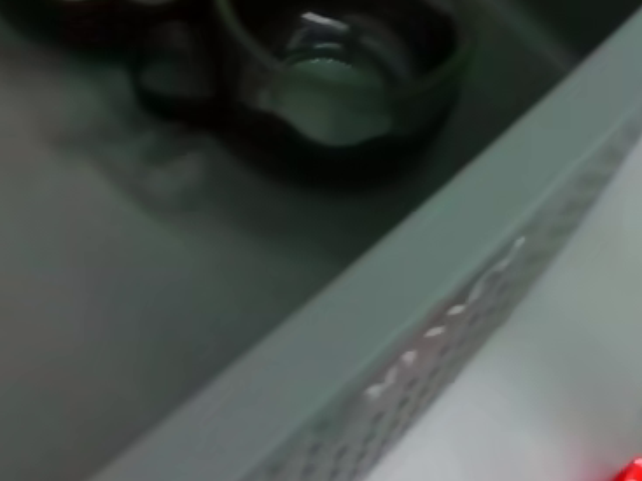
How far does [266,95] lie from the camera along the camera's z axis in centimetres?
29.1

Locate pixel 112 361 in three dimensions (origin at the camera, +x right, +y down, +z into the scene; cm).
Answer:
(-5.4, 3.1, 28.1)

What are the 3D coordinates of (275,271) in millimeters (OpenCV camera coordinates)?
(-13, 9, 301)

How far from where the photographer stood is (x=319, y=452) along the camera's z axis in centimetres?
17.3

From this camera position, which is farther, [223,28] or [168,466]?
[223,28]

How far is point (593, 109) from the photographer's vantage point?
14.4cm

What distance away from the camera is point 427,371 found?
0.714ft

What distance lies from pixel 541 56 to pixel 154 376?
6.69 inches

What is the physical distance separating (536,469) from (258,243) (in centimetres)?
9.9

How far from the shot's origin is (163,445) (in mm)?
111

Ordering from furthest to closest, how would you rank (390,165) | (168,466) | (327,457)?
1. (390,165)
2. (327,457)
3. (168,466)

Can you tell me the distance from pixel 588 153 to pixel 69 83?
218 millimetres

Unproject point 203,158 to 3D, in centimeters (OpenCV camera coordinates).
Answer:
(-3.4, -2.4, 31.8)

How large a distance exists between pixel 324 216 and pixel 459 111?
6.1cm

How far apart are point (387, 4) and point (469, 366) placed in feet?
0.37

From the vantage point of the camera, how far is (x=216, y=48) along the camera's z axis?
29.9 centimetres

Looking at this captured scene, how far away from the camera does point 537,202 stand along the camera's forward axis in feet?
0.44

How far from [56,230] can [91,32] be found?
0.07 m

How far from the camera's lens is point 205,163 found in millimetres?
317

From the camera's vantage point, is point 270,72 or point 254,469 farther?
point 270,72

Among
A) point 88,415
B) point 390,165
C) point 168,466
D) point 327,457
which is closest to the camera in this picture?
point 168,466

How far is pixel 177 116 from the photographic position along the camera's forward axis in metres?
0.32
